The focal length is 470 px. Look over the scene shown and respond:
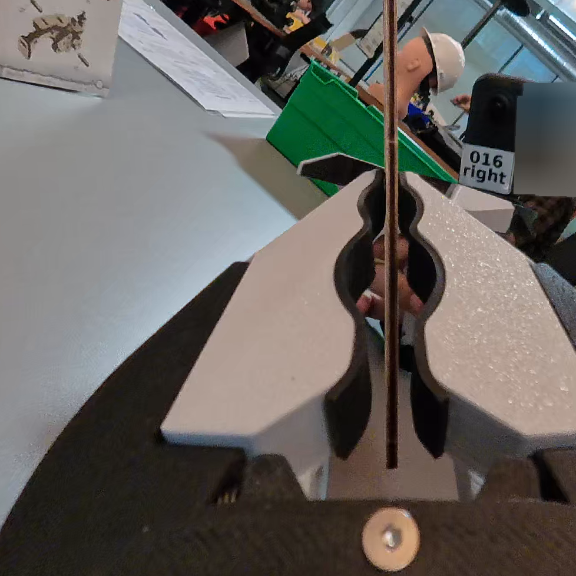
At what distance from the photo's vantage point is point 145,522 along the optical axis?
0.065 meters

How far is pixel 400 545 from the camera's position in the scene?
0.056 meters

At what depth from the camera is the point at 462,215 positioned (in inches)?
3.99

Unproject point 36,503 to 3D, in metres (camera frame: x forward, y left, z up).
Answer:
(0.070, 0.027, -0.024)

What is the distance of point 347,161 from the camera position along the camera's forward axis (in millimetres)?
226

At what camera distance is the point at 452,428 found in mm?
71

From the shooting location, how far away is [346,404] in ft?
0.243

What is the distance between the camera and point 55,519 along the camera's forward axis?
0.068 metres

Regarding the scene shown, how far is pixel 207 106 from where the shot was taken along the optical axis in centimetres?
48.4

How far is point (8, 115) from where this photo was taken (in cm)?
25.8
